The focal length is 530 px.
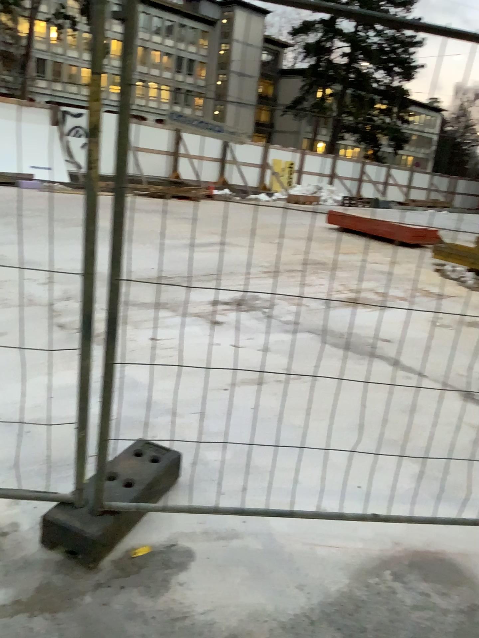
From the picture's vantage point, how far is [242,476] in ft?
8.50

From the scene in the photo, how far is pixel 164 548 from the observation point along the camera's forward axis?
81.5 inches

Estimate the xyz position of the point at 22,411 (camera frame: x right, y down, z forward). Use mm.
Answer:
(-1166, 536, 2857)

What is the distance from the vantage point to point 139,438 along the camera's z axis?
2.55 meters

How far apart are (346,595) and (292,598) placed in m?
0.21

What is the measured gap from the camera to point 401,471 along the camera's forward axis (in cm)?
267

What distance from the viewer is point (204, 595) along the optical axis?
73.7 inches

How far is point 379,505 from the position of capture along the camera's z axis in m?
2.49

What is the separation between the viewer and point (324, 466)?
2.64 m

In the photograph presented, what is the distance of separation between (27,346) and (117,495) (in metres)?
1.81

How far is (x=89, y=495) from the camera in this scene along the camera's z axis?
2.05 metres

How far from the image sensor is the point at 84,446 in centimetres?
217

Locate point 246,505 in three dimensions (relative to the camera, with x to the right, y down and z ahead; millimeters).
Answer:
(38, 885, 2414)

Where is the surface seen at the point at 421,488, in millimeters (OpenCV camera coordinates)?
(894, 863, 2586)

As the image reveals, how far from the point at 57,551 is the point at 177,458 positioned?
27.7 inches

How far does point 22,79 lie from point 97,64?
230 millimetres

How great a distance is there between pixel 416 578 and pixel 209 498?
36.5 inches
